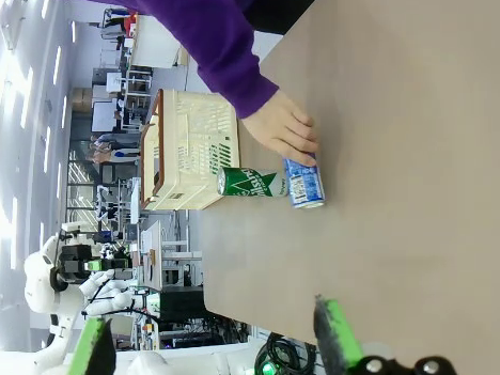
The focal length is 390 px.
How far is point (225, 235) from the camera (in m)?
1.150
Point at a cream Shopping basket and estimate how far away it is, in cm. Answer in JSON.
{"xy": [187, 150], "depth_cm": 90.7}
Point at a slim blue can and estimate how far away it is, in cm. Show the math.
Position in the image: (306, 184)
Opposite edges: (301, 165), (307, 207)
Size in pixels = √((307 − 301)² + (207 − 165)²) = 42 px
True size ≈ 6.8 cm
Depth = focal length × true size / size in pixels = 390 × 6.8 / 42 = 63.1 cm
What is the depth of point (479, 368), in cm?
30.4
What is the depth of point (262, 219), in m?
0.890
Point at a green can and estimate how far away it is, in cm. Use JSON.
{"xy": [247, 182], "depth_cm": 69.7}
